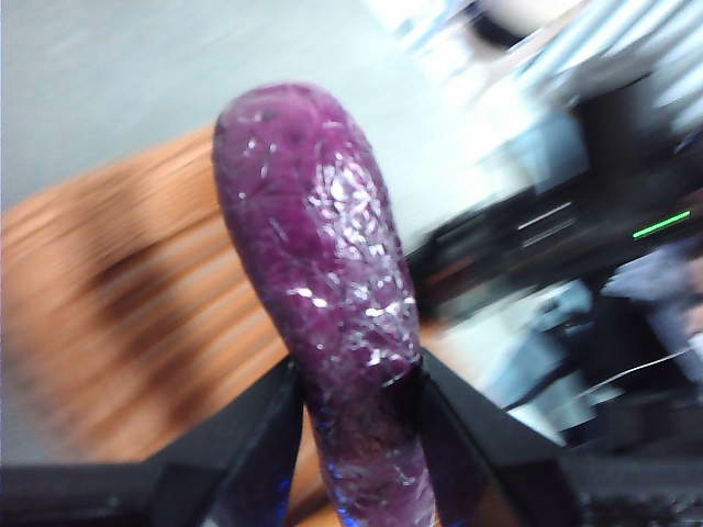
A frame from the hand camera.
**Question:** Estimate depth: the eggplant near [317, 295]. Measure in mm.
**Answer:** Close to 101 millimeters.

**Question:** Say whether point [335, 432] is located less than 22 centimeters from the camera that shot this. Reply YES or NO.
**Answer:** YES

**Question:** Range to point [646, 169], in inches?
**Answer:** The depth is 8.9 inches.

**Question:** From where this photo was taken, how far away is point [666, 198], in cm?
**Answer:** Depth: 22.9 centimeters.

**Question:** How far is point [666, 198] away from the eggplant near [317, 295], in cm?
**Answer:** It comes to 19.9 centimeters.

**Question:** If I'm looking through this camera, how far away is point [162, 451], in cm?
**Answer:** Approximately 8.3 centimeters.

